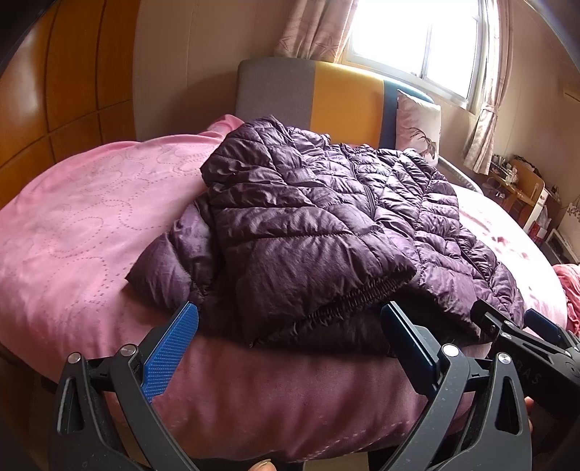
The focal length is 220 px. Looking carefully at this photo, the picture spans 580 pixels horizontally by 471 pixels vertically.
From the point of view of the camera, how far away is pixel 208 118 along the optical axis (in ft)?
3.920

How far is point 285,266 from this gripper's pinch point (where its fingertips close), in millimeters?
40

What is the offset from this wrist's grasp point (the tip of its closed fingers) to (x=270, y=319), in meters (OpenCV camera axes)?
(-0.013, 0.019, 0.018)

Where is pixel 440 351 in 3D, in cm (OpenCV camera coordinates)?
(5.8, 4.2, 6.3)

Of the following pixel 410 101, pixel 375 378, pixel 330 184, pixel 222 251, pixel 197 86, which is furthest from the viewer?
pixel 197 86

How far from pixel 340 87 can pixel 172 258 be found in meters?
1.137

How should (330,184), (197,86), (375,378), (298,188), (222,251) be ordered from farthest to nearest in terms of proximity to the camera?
(197,86), (330,184), (298,188), (222,251), (375,378)

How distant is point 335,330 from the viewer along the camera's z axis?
0.163m

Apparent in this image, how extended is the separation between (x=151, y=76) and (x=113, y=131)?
0.457 meters

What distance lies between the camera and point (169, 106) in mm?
1128

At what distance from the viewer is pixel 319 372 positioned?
0.157 meters

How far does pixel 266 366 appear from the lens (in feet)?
0.519

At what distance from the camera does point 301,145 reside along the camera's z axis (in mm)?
430

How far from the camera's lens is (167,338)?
0.255ft

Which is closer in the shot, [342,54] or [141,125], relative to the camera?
[342,54]

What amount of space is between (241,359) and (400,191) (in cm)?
35.4

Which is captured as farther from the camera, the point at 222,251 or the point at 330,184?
the point at 330,184

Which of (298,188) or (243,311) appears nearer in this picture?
(243,311)

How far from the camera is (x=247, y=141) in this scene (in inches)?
13.06

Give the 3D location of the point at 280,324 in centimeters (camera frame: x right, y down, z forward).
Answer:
(-0.7, 5.8, 15.0)

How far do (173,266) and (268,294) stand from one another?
10.4 cm

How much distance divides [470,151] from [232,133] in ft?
5.958

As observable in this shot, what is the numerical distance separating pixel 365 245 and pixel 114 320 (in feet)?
0.786

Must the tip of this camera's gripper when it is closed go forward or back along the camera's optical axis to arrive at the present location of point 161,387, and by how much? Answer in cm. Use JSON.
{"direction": "back", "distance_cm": 6.6}

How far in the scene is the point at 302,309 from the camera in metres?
0.149

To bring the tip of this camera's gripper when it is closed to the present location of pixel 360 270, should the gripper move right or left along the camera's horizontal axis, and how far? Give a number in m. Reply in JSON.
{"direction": "right", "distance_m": 0.053}

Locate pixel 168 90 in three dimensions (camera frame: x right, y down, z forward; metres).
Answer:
(-0.807, -1.003, 1.053)
